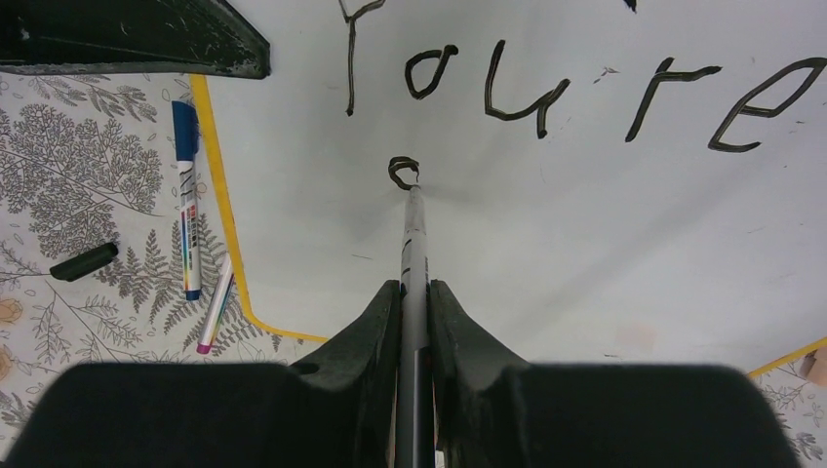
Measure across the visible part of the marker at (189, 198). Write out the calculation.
True size ≈ 14.0 cm
Edge pixels: (183, 103), (196, 299)
Size in the image = √((196 − 183)² + (299 − 103)²) = 196 px
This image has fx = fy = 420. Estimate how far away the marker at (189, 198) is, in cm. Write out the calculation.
Depth = focal length × true size ÷ size in the image = 420 × 14.0 ÷ 196 = 30.0 cm
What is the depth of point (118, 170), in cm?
30.1
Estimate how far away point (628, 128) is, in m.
0.15
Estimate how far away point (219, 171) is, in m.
0.18
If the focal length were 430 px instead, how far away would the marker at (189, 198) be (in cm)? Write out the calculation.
Depth = focal length × true size ÷ size in the image = 430 × 14.0 ÷ 196 = 30.7 cm
